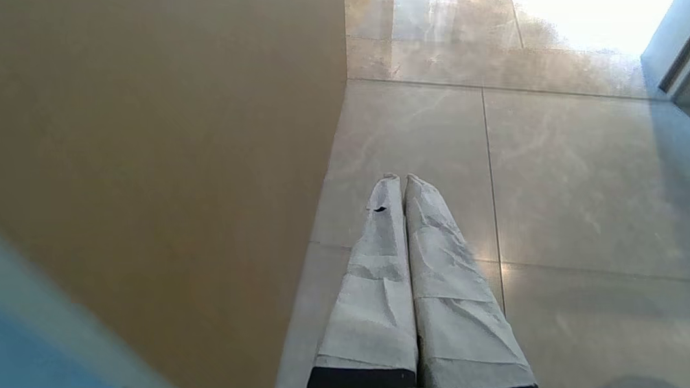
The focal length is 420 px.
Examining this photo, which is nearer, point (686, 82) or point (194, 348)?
point (194, 348)

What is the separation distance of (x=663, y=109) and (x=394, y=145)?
2.636ft

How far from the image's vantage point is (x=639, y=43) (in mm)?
1432

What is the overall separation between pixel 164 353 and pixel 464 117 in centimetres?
102.8

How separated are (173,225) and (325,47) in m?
0.702

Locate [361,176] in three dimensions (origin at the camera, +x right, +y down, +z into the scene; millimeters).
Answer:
(39, -42, 1040)

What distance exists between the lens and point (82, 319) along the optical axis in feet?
0.836

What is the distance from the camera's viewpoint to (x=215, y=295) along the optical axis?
1.450ft

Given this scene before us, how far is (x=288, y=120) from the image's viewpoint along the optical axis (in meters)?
0.678

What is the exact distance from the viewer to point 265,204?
58.6 cm

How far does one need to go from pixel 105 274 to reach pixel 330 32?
2.778 feet

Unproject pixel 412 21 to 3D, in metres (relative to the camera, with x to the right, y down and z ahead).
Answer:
(0.248, -0.635, 1.564)

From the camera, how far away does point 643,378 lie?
0.696 metres

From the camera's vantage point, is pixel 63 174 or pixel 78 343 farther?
pixel 78 343

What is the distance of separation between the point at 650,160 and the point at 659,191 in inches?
4.22

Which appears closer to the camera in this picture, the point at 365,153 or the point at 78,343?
the point at 78,343

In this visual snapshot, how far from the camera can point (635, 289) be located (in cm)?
80.9

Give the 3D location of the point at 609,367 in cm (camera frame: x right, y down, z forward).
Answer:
(46.8, 30.7, 71.0)

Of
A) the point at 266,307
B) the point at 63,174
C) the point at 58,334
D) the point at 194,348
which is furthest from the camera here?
the point at 266,307

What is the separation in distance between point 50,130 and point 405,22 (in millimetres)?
1510

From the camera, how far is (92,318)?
26.1cm

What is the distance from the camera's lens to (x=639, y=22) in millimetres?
1530

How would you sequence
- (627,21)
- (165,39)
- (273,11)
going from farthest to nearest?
1. (627,21)
2. (273,11)
3. (165,39)
